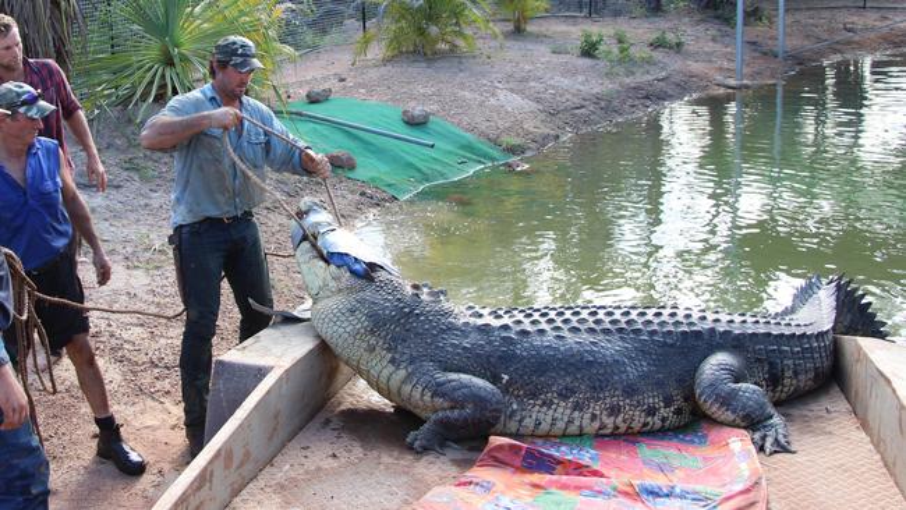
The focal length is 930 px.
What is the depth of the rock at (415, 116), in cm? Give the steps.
Endpoints: (401, 116), (430, 116)
Real size ~ 33.4 cm
Size in the image = 430 - 401 = 29 px
Depth = focal length * real size / size in the image = 930 * 33.4 / 29 = 1071.1 cm
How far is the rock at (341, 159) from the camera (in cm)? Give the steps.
Endpoints: (327, 158), (356, 161)
Real size ~ 29.4 cm
Size in the image = sqrt((356 - 327)**2 + (161 - 158)**2) = 29 px
Depth = focal length * real size / size in the image = 930 * 29.4 / 29 = 942.8 cm
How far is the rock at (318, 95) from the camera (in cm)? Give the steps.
Endpoints: (305, 96), (331, 94)
Real size ~ 30.8 cm
Size in the image = sqrt((331 - 305)**2 + (96 - 94)**2) = 26 px
Depth = focal length * real size / size in the image = 930 * 30.8 / 26 = 1101.7 cm
